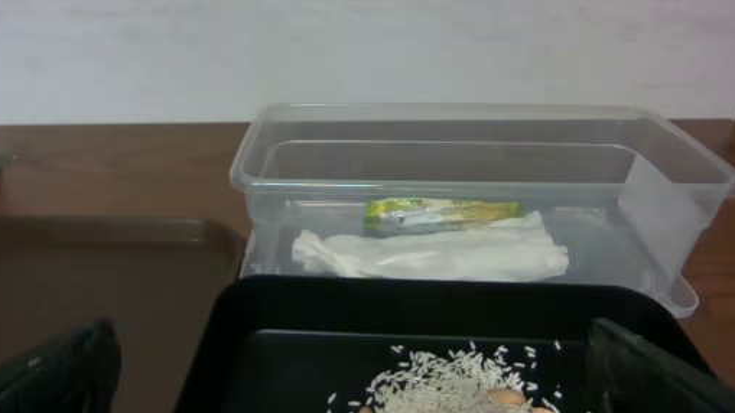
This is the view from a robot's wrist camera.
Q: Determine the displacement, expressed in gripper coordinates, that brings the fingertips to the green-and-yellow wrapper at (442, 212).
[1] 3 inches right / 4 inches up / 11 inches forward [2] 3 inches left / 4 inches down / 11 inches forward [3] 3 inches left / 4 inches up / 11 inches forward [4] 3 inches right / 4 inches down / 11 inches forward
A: [4] 3 inches right / 4 inches down / 11 inches forward
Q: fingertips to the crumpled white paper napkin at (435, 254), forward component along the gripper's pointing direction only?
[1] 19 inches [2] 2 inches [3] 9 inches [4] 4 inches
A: [3] 9 inches
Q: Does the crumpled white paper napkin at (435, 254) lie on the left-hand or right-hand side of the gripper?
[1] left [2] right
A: [2] right
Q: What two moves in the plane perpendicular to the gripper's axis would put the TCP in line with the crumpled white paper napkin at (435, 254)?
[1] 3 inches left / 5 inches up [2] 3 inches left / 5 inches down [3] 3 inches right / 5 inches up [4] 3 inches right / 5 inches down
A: [4] 3 inches right / 5 inches down
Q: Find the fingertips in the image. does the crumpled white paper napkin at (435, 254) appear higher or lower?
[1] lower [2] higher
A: [2] higher
